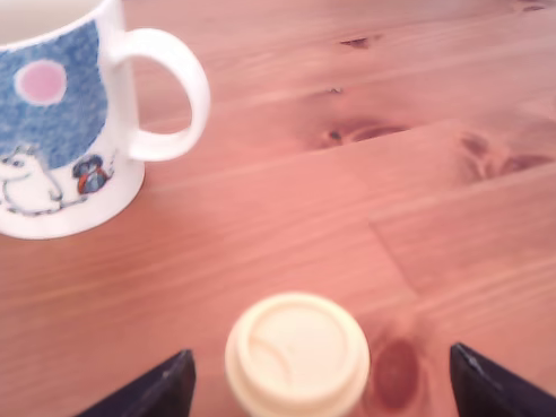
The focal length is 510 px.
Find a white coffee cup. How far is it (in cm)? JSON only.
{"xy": [297, 352], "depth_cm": 13.0}
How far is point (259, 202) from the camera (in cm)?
22.2
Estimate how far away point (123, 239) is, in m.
0.205
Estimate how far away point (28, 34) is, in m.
0.208
